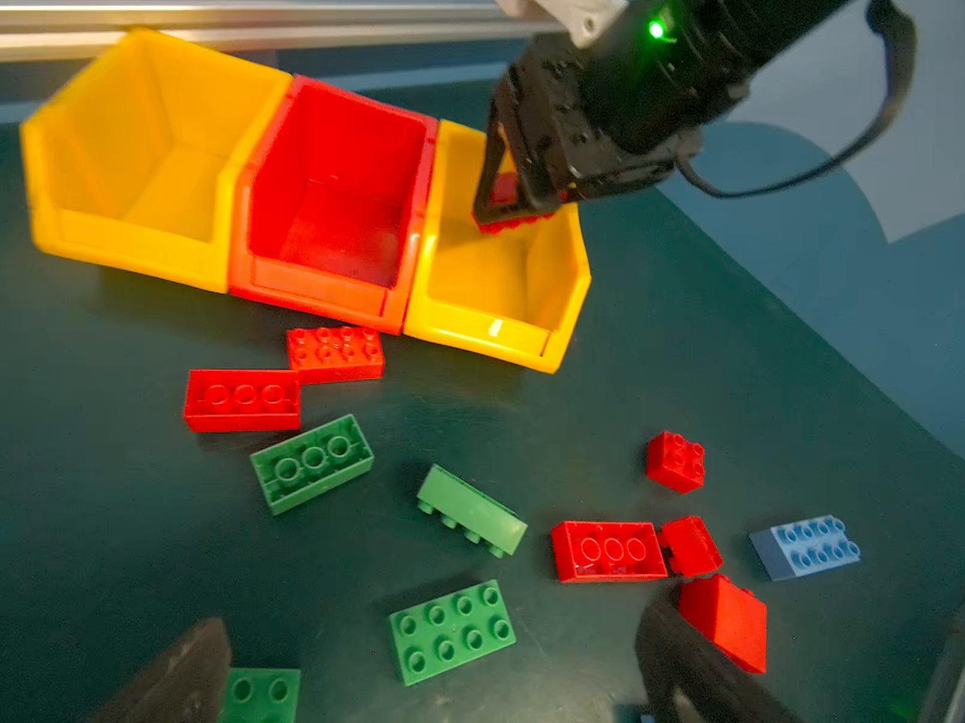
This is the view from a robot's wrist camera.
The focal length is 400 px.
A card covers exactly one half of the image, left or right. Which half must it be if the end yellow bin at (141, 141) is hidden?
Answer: left
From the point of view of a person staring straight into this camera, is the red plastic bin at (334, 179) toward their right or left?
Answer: right
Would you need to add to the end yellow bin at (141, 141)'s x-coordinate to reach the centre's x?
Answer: yes
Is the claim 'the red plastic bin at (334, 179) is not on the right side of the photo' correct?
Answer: yes
